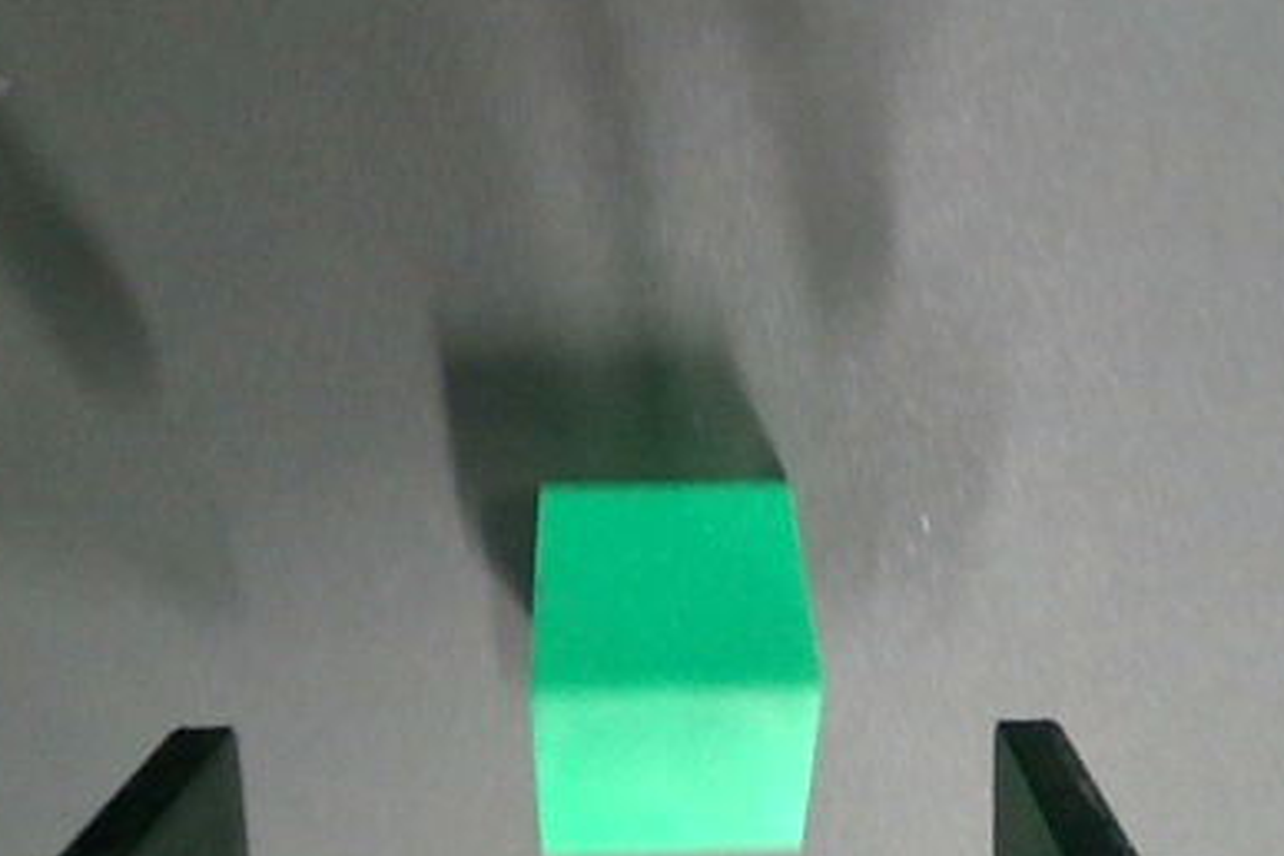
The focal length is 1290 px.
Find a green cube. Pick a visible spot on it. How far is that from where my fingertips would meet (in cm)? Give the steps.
Where the fingertips would meet: pixel (623, 809), depth ≈ 16.4 cm
Green cube: pixel (675, 648), depth ≈ 15.5 cm
Ahead = object depth - fingertip depth = 15.5 - 16.4 = -0.9 cm
Right of the fingertips ≈ 0.7 cm
Down from the fingertips ≈ -2.3 cm
Straight-line distance = sqrt(ahead^2 + right^2 + down^2) = sqrt((-0.9)^2 + 0.7^2 + (-2.3)^2) = 2.6 cm
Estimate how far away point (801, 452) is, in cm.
17.4
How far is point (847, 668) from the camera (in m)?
0.20
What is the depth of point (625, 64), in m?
0.14
